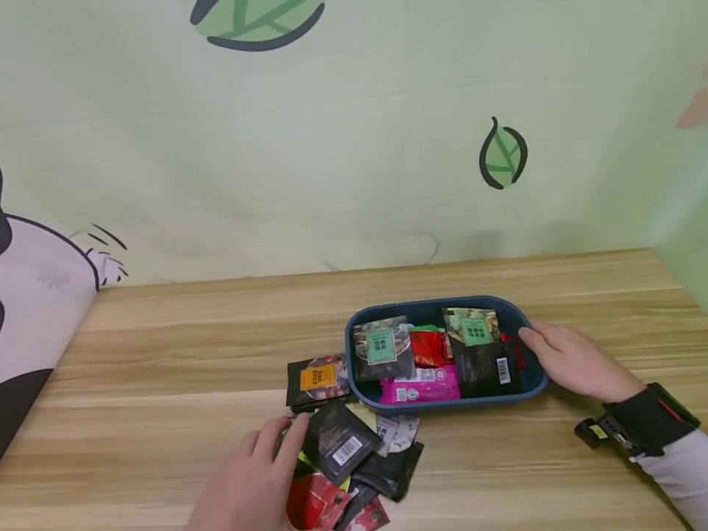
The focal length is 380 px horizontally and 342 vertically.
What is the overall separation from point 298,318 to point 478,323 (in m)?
0.280

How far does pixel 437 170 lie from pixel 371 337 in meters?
0.272

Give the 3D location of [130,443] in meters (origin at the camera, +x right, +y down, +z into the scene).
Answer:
(-0.293, 0.261, 0.493)

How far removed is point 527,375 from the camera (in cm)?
51.1

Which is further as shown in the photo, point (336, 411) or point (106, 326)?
point (106, 326)

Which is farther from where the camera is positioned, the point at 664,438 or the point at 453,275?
the point at 453,275

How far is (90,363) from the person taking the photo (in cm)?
60.5

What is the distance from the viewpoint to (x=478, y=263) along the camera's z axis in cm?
68.4

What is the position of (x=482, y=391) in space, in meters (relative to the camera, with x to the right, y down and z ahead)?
(0.163, 0.177, 0.490)

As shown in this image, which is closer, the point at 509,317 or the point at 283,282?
the point at 509,317

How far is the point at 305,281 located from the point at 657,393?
0.502 metres

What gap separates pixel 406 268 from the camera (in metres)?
0.691

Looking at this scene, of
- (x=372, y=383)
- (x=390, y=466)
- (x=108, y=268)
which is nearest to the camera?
(x=390, y=466)

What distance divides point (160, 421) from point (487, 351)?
0.452 m

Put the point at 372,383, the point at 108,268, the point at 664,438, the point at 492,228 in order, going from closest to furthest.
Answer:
the point at 664,438 → the point at 372,383 → the point at 492,228 → the point at 108,268

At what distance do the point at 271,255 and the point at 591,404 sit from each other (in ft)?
1.704

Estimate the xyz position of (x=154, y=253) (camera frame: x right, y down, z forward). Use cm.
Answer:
(-34.7, -2.3, 65.4)

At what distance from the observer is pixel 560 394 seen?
503mm

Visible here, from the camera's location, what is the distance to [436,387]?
47.4cm

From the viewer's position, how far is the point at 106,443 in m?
0.496

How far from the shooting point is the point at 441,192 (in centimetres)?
55.9

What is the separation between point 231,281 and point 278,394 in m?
0.274

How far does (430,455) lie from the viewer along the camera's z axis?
0.463m
